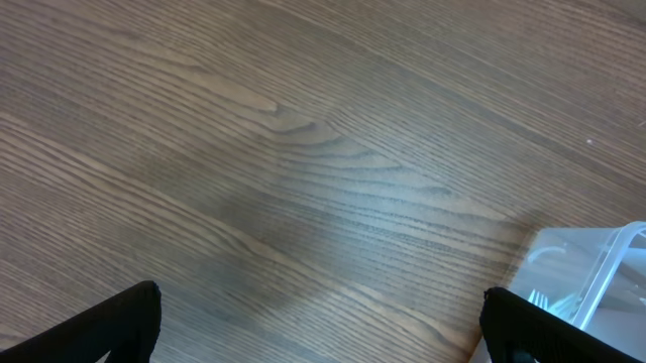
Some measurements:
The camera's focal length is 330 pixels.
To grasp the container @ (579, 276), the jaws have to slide right.
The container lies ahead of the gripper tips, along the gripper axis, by 11.4 cm.
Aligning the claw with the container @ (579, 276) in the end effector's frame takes 18.9 cm to the right and 9.6 cm down.
